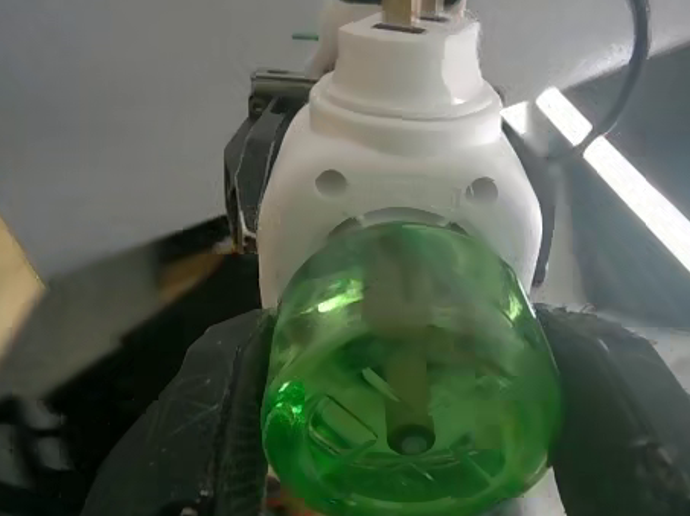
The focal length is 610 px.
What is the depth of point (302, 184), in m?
0.10
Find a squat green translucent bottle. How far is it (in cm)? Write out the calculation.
Pixel: (412, 404)
Edges: (271, 357), (559, 400)
Size in the image = √((559 − 271)² + (400 − 357)²) = 291 px
Physical size ≈ 3.7 cm
Depth = focal length × physical size / size in the image = 610 × 3.7 / 291 = 7.8 cm
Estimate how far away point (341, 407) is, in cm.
7.5
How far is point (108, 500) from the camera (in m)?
0.06
